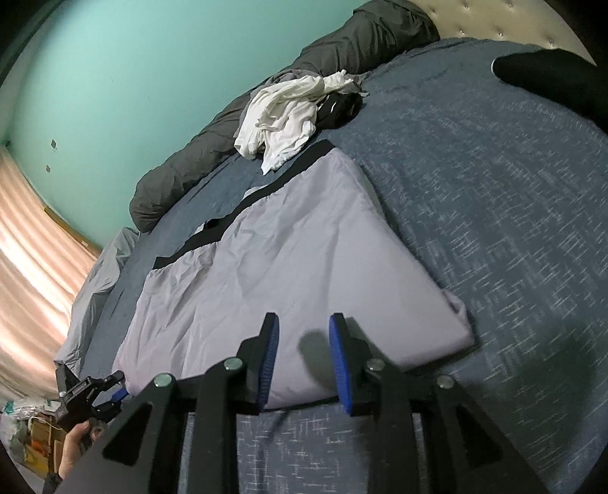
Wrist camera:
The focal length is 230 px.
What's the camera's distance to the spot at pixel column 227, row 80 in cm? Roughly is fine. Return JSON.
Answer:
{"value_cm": 86}
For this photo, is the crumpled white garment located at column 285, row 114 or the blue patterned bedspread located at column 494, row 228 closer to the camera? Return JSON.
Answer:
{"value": "blue patterned bedspread"}
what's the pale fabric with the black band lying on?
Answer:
a bed with a dark blue-grey patterned cover
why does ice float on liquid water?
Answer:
Water expands as it freezes, so ice is less dense than the liquid.
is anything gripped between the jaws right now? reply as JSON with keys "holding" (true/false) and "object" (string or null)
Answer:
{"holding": false, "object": null}
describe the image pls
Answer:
A gripper is over a bed with a dark blue-grey patterned cover, where a pale lavender-grey cloth with a black band is spread out, with crumpled white fabric and a rolled dark grey duvet behind it and a green wall beyond.
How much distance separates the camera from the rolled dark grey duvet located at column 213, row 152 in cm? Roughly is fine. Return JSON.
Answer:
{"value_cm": 86}
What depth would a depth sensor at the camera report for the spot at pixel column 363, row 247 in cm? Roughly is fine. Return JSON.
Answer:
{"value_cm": 15}
